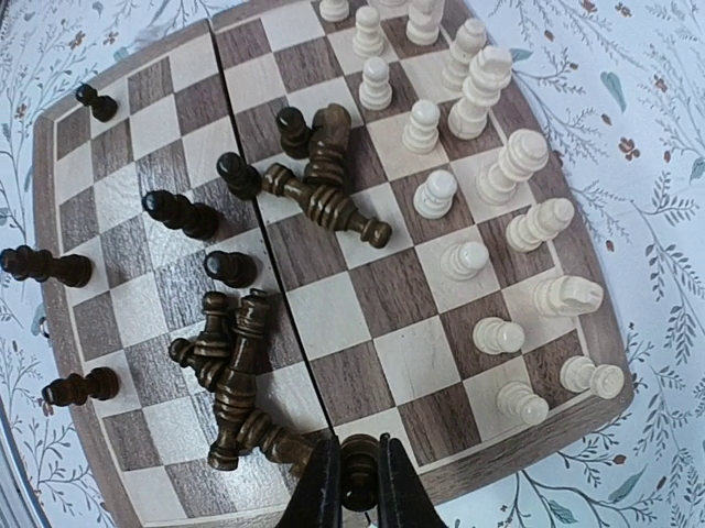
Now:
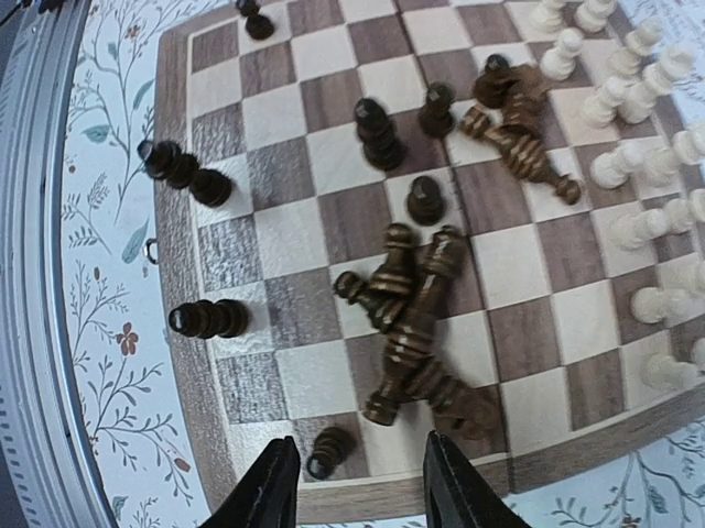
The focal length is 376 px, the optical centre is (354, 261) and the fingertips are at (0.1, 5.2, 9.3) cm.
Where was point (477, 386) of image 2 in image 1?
[307, 432]
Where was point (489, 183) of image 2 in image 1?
[299, 237]
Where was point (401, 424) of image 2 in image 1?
[251, 466]
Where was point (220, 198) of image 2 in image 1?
[83, 280]
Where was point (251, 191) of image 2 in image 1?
[106, 270]
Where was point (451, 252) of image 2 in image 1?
[256, 315]
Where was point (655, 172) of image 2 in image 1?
[489, 191]
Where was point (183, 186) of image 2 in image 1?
[45, 278]
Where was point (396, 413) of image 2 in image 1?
[237, 459]
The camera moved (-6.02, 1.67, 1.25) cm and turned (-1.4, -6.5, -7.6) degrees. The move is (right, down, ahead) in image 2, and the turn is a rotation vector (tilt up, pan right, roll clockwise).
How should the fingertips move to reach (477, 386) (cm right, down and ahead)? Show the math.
In image 1: (307, 432)
Lens distortion: too large to triangulate
Depth by eye ≈ 14.0 cm
Right of the camera ≈ 4.9 cm
Down from the camera ≈ 5.0 cm
Offset = (right, down, depth) - fingertips = (4.9, 5.0, 14.0) - (0.1, 5.2, 9.3) = (4.8, -0.2, 4.7) cm
If I closed now, would that point be between the fingertips? no
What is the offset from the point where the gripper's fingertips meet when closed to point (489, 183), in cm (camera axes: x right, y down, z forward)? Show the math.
In image 1: (299, 237)
Lens distortion: small
Corrected for the turn = (299, 237) rotated by (1.4, 6.5, 7.6) degrees = (346, 224)
Disparity in x = 346 - 489 = -143 px
Pixels from centre = 346 - 354 = -8 px
Depth = (focal length * move right - pixels from centre * move ahead) / disparity = (376 * (-6.02) - (-8) * 1.25) / (-143) = (-2263.52 - (-10)) / (-143) = -2253.52 / (-143) = 15.8 cm
Right of the camera ≈ 6.0 cm
Down from the camera ≈ -3.5 cm
Offset = (right, down, depth) - fingertips = (6.0, -3.5, 15.8) - (0.1, 5.2, 9.3) = (5.9, -8.7, 6.5) cm
If I closed now, would that point be between the fingertips? no
